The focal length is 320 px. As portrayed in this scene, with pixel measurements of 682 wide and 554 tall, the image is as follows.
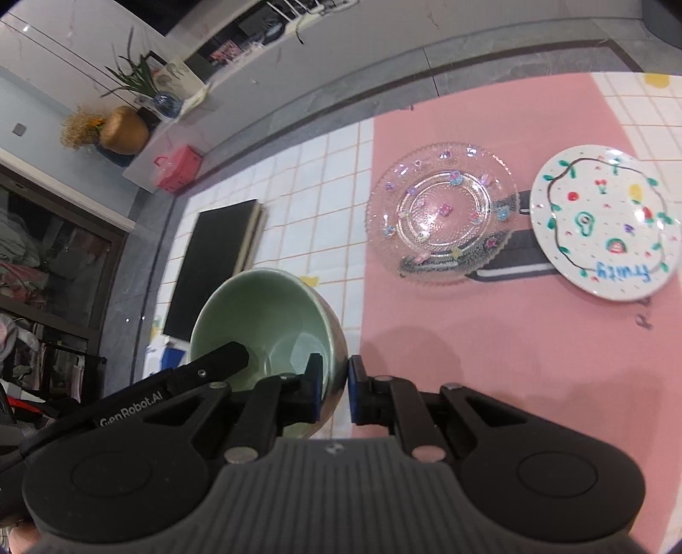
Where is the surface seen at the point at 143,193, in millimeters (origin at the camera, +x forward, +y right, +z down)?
(2059, -1483, -721)

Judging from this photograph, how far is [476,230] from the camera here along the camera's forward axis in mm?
254

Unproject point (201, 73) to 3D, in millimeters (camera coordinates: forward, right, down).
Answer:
(1353, -737, -1173)

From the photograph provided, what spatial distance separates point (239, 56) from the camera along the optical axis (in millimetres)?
1218

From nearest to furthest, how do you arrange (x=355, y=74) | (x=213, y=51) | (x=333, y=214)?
(x=333, y=214)
(x=355, y=74)
(x=213, y=51)

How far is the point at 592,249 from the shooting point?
18.8cm

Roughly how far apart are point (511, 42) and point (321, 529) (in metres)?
1.349

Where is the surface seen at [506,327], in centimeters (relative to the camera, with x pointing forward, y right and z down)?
(21.8, 12.9, 3.1)

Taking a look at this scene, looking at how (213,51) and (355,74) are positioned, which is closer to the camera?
(355,74)

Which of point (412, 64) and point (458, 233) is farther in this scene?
point (412, 64)

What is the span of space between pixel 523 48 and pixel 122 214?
8.622 ft

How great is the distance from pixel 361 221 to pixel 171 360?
32.2cm

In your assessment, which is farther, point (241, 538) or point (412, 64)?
point (412, 64)

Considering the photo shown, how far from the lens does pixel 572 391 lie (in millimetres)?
174

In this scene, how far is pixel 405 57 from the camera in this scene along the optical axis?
102.6cm

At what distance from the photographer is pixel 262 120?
1.422 m

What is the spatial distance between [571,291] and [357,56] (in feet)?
4.248

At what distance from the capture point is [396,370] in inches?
10.06

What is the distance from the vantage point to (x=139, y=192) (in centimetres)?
205.8

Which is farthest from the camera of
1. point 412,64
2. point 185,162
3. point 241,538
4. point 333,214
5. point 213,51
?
point 185,162

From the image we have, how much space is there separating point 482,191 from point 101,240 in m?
2.674

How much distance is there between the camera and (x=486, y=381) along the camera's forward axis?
0.213 metres

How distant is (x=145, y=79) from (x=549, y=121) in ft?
6.144
